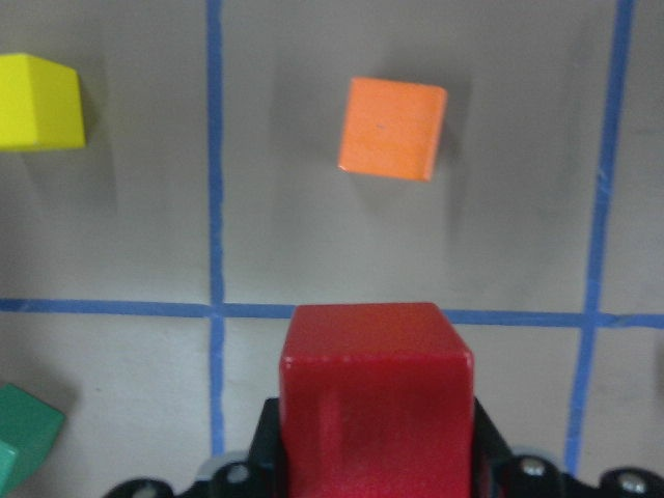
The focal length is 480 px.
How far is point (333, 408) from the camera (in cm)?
12.2
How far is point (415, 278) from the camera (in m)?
0.315
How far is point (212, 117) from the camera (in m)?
0.306
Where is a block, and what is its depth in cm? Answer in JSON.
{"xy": [377, 376], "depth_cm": 12.2}
